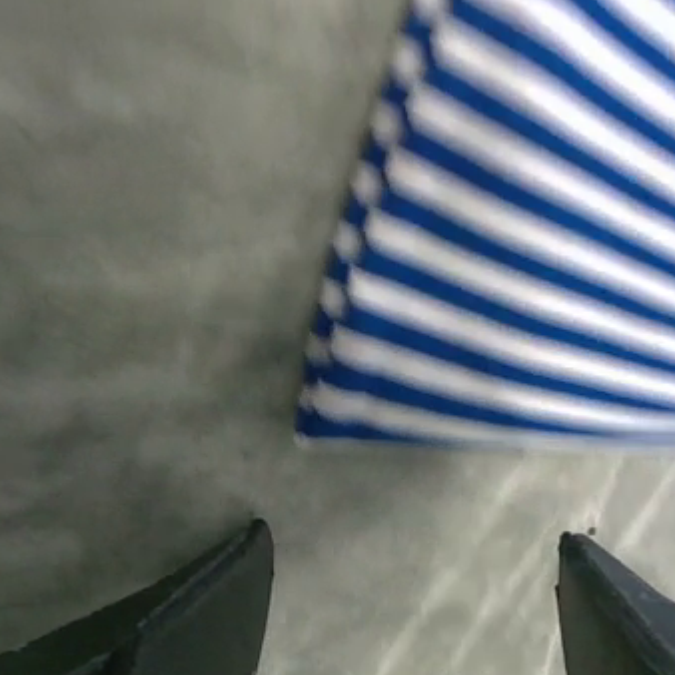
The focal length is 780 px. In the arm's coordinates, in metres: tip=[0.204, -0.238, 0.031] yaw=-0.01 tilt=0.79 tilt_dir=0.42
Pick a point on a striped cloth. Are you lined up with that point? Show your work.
Striped cloth: pixel (638, 178)
Where the gripper would land if lowered vertically: (344, 495)
Error right in the image ≈ 0.051 m
Error up in the image ≈ 0.061 m
Image right, in the arm's axes = (cos(yaw), sin(yaw)) = (cos(-0.01), sin(-0.01)) = (1.000, -0.010)
Image up, in the arm's axes = (-sin(yaw), cos(yaw)) = (0.010, 1.000)
Move = error right * image right + error up * image up = 0.051 * (1.000, -0.010) + 0.061 * (0.010, 1.000) = (0.052, 0.060) m
Goal = tip + move = (0.204, -0.238) + (0.052, 0.060) = (0.256, -0.178) m
Distance to move = sqrt(0.052^2 + 0.060^2) = 0.079 m
Lined up (within 0.02 m)? 0.079 >= 0.02, so no
